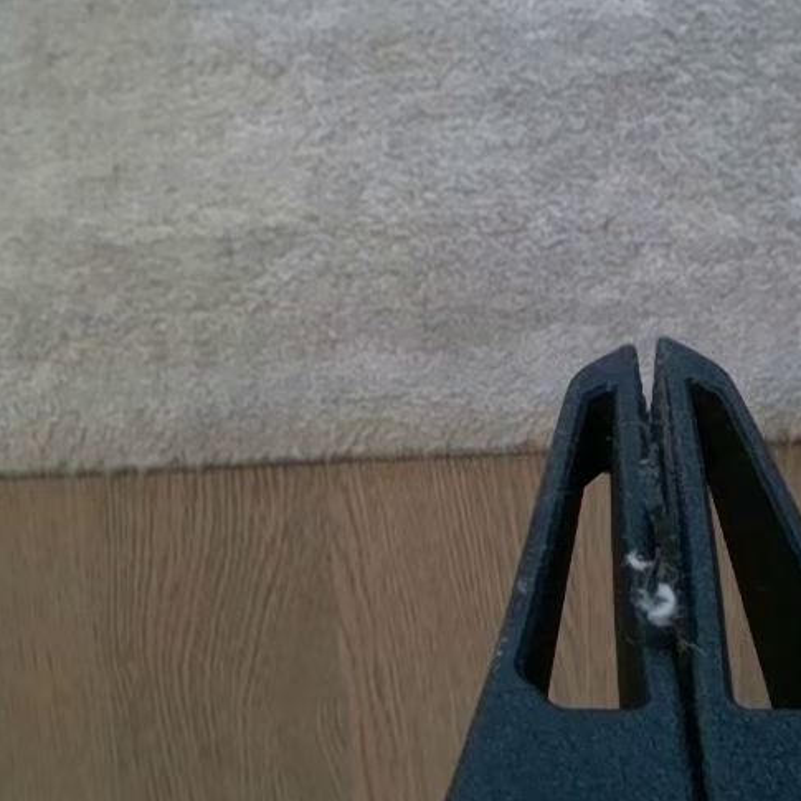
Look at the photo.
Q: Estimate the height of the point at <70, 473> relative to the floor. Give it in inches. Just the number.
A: 0.0
